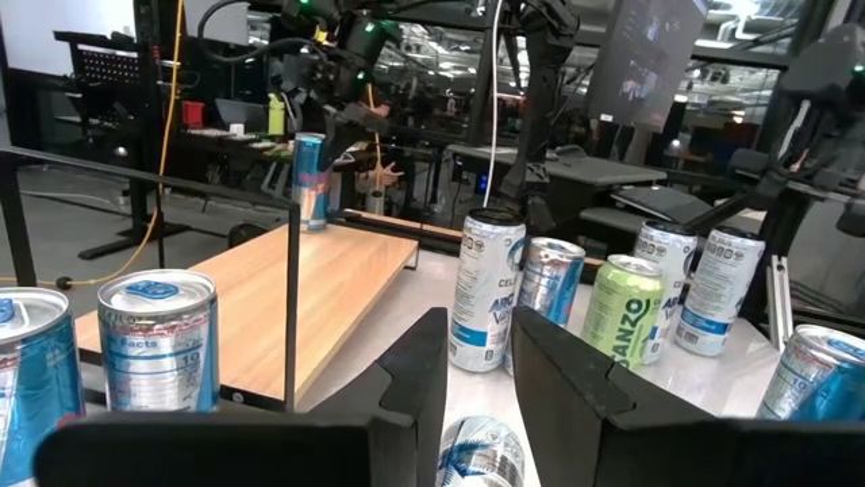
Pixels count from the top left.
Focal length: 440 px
Query: please estimate depth for the green can at (x=629, y=283)
Give it in inches. Format: JSON
Result: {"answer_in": 16.6}
Query: please estimate depth for the silver can at (x=493, y=229)
Give it in inches. Format: JSON
Result: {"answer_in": 14.9}
Query: please estimate depth for the silver-topped can at (x=481, y=459)
Give it in inches. Format: JSON
Result: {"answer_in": 9.7}
Query: Please give the horizontal and the vertical move that line up the jaws with the silver-topped can at (x=481, y=459). Give it in inches. Format: JSON Count right and up as positive.
Result: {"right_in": 0.6, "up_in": -5.5}
Query: Lateral offset, tool tip to the green can at (x=629, y=283) in inches? Format: JSON Count right as positive.
Result: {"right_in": 6.9}
Query: sideways move needed to align with the silver can at (x=493, y=229) in inches? Format: JSON Positive means right.
Result: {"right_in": 1.5}
